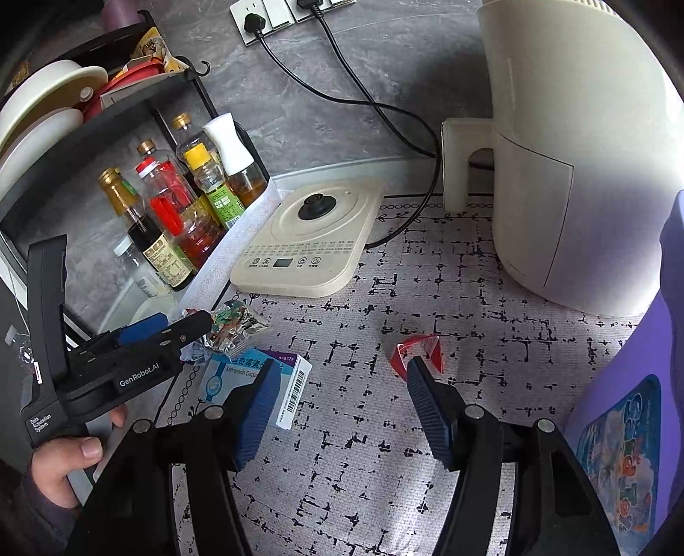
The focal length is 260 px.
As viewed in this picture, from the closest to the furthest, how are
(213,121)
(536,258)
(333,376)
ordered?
(536,258) → (333,376) → (213,121)

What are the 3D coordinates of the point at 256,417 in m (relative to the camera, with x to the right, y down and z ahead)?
(-0.029, 0.041, 0.078)

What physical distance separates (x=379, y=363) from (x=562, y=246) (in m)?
0.176

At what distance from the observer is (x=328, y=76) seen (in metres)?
0.273

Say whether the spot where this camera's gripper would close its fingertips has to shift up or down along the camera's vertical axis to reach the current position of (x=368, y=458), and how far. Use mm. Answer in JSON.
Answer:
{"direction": "down", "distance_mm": 84}

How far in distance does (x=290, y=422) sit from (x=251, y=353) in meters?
0.074

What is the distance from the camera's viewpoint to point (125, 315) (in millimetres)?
370

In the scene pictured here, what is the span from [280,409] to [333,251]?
6.67 inches

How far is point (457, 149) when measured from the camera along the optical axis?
0.213 metres

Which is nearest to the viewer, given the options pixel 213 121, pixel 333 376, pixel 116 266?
pixel 333 376

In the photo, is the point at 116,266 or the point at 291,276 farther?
the point at 116,266

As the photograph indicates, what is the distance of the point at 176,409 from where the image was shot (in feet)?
0.789

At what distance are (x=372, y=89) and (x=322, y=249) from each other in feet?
0.777

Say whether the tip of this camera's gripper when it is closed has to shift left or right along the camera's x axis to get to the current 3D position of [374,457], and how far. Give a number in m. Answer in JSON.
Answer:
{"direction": "right", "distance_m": 0.023}

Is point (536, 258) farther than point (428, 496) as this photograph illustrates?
Yes

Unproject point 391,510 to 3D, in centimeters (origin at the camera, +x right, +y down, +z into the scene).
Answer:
(3.4, 14.8, 13.1)

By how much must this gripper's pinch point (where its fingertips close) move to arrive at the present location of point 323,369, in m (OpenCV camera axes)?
(-0.017, 0.031, 0.097)

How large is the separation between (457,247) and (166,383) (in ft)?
1.289

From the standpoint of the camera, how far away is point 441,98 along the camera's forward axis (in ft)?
0.837

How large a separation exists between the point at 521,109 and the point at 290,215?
0.326 m

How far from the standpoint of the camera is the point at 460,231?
28.3 cm

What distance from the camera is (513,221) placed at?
0.576 feet

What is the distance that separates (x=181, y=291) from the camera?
39.9cm

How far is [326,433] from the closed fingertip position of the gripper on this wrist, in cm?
9.4

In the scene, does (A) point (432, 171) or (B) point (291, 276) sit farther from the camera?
(A) point (432, 171)

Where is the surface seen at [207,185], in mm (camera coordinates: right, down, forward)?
(-210, -168, 348)

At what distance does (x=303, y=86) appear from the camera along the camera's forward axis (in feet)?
0.922
